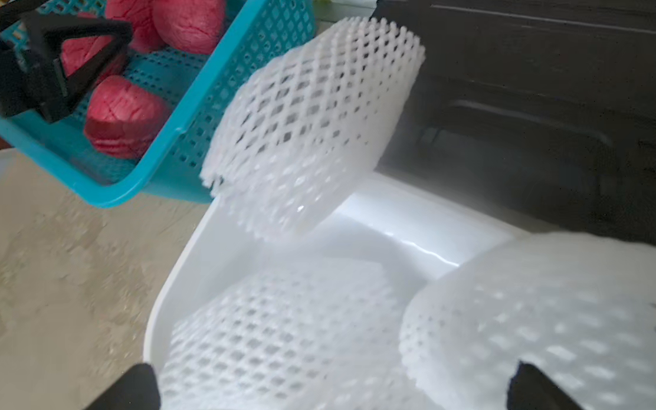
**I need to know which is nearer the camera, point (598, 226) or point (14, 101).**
point (598, 226)

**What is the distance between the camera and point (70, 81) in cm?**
27.8

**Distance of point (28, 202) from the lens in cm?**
45.5

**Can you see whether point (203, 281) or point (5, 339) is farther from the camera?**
point (5, 339)

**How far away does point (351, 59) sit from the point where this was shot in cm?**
21.0

